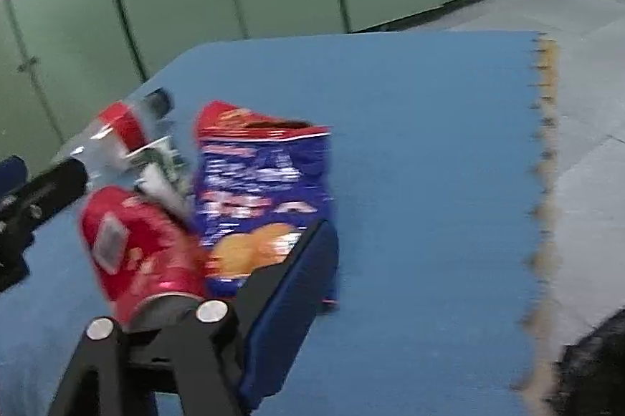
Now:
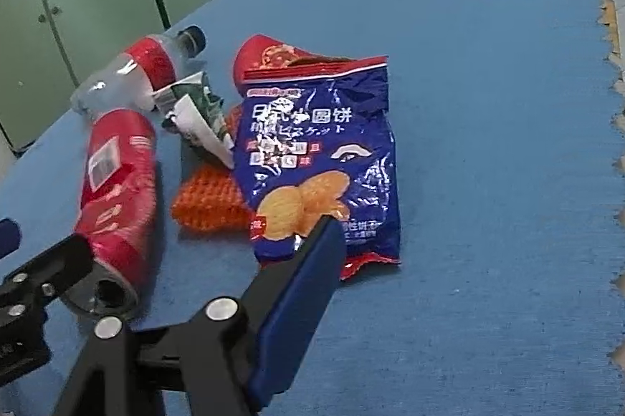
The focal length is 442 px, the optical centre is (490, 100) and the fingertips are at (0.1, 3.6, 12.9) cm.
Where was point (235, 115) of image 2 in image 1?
[195, 172]
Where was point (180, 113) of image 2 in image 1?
[149, 179]
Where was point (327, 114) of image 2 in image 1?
[277, 173]
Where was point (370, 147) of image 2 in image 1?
[313, 204]
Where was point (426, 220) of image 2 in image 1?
[362, 267]
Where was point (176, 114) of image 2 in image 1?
[145, 180]
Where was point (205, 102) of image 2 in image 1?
[171, 165]
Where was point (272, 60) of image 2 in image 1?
[227, 124]
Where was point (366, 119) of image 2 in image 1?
[310, 180]
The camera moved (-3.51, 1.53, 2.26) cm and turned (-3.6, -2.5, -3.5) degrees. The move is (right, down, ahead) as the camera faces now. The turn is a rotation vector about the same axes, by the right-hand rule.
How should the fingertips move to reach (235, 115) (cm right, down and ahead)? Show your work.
In image 1: (195, 172)
Lens distortion: too large to triangulate
Estimated depth ~ 26.6 cm
Right of the camera ~ -17.5 cm
Down from the camera ~ 1.0 cm
Offset = (right, down, depth) - fingertips = (-17.5, 1.0, 26.6) - (0.1, 3.6, 12.9) = (-17.6, -2.6, 13.7) cm
Between the fingers? no
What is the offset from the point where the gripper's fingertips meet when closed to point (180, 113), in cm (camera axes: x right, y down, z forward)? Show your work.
In image 1: (149, 179)
Lens distortion: too large to triangulate
Estimated depth ~ 19.7 cm
Right of the camera ~ -16.9 cm
Down from the camera ~ 0.7 cm
Offset = (right, down, depth) - fingertips = (-16.9, 0.7, 19.7) - (0.1, 3.6, 12.9) = (-17.0, -2.9, 6.8) cm
Between the fingers? no
